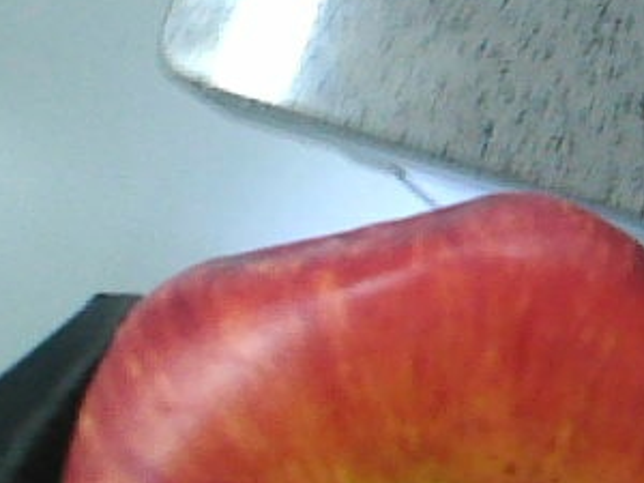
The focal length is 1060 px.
the point at (39, 149) depth (from camera):
1299 mm
the point at (484, 479) depth:
85 mm
the point at (59, 462) observed depth:
91 mm
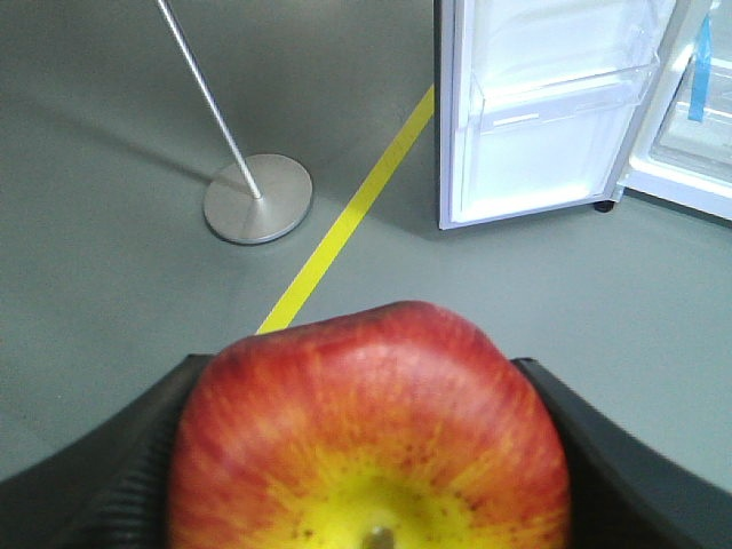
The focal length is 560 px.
the point at (661, 175) depth (from camera):
1232 mm
the point at (722, 321) depth:
1127 mm
the point at (144, 70) observed depth:
1826 mm
